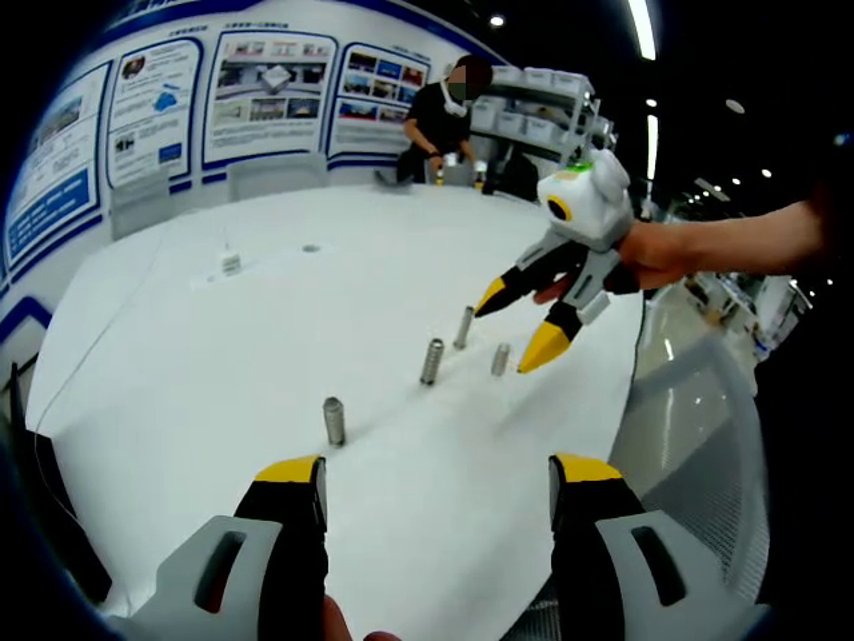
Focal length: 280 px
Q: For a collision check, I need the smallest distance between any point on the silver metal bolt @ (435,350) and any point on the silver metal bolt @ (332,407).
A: 0.104 m
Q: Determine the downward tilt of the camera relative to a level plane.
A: 35 deg
